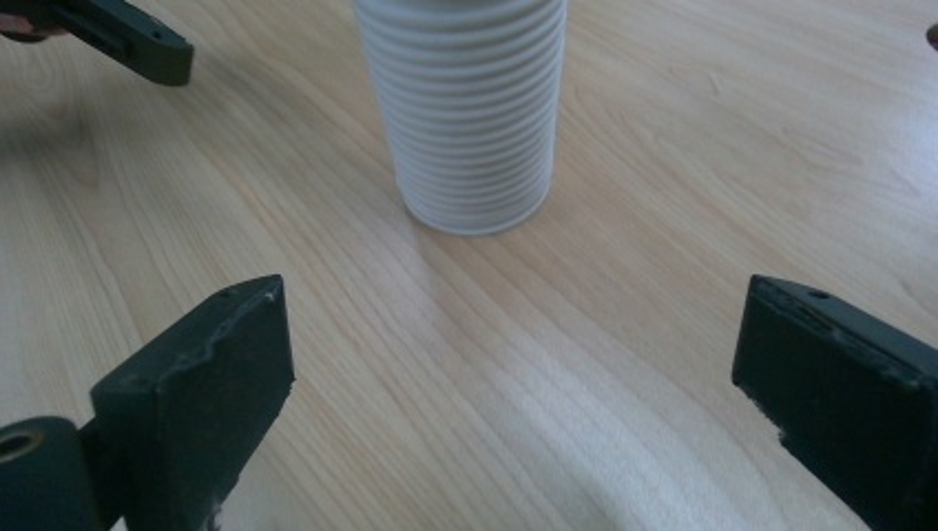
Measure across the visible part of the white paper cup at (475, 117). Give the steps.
True size: about 6.4 cm
Edges: (383, 117), (554, 117)
Apparent size = 554 - 383 = 171 px
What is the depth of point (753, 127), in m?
0.240
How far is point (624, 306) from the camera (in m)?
0.190
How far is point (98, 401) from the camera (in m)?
0.056
